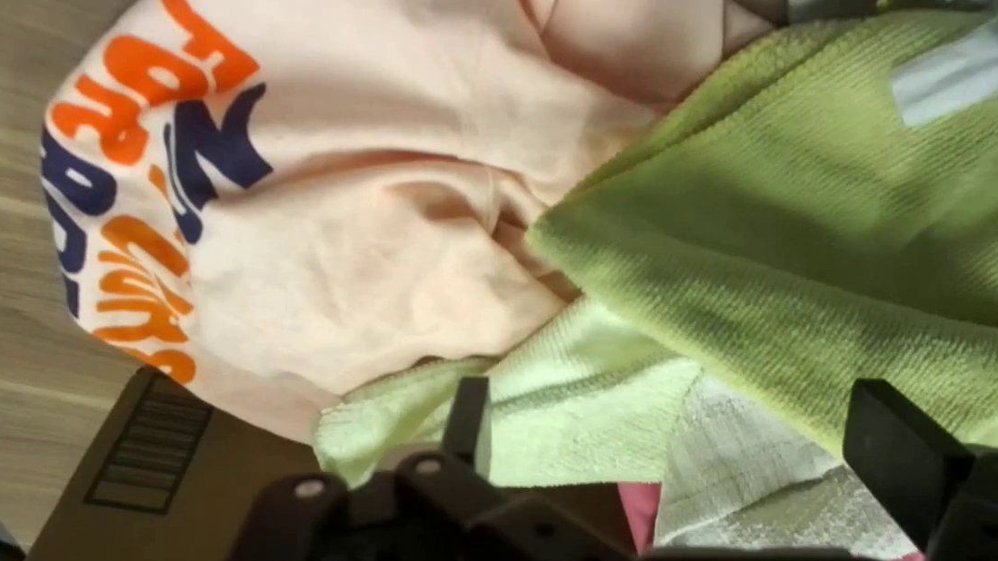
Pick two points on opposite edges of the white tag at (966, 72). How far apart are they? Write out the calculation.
Physical size: about 1.8 cm
Opposite edges: (954, 43), (980, 102)
Size in the image = sqrt((980 - 954)^2 + (102 - 43)^2) = 64 px
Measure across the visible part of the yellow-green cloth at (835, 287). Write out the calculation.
Physical size: about 11.5 cm
Opposite edges: (812, 439), (877, 17)
Size in the image = sqrt((877 - 812)^2 + (439 - 17)^2) = 427 px
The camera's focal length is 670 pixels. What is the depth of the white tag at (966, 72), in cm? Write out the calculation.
Distance = focal length * physical size / size in the image = 670 * 1.8 / 64 = 18.8 cm
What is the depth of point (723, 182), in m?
0.202
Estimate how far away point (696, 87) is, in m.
0.206
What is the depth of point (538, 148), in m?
0.208
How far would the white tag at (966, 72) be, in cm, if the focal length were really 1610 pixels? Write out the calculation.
Distance = focal length * physical size / size in the image = 1610 * 1.8 / 64 = 45.3 cm
